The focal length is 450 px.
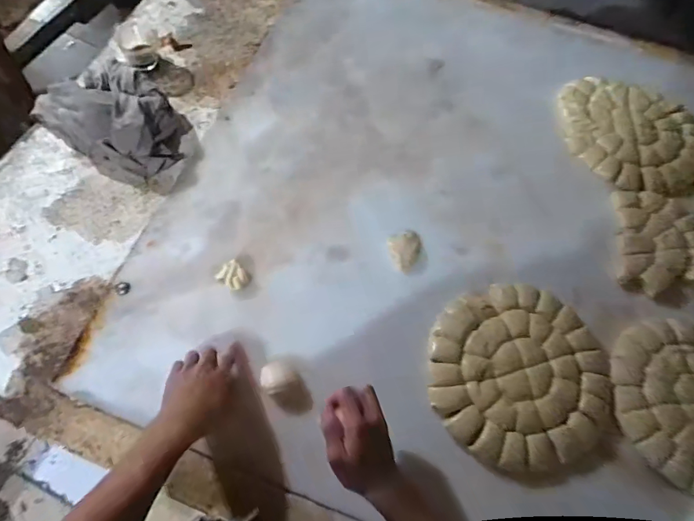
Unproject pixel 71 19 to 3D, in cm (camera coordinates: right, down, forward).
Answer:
(-103.0, -89.8, 159.8)

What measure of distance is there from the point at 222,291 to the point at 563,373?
55.0cm

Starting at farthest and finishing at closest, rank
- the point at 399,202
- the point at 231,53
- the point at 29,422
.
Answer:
the point at 231,53 → the point at 399,202 → the point at 29,422

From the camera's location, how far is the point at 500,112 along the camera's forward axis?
1.037 metres

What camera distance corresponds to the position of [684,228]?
873 millimetres

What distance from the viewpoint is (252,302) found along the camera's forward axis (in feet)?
2.411

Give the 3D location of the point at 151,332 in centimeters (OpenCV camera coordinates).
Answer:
(-30.9, 11.3, 68.8)

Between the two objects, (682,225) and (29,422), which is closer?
(29,422)

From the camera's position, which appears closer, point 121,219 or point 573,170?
point 121,219

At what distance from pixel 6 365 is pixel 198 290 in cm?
29.1

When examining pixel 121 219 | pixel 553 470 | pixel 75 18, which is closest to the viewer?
pixel 553 470

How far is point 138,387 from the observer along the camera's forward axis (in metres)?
0.635

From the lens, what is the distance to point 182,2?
0.983m

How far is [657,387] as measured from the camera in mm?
737

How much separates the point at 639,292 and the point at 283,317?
0.619 meters

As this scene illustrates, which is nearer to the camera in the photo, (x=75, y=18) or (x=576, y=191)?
(x=576, y=191)

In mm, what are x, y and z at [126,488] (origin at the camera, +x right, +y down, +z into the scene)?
(-241, 249, 473)

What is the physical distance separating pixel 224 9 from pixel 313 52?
0.228 metres

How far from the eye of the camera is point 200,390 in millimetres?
562

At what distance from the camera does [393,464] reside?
21.89 inches

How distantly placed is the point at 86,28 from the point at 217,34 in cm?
151.7

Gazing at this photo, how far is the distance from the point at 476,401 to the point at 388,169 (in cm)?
42.7

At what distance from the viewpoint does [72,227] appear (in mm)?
724
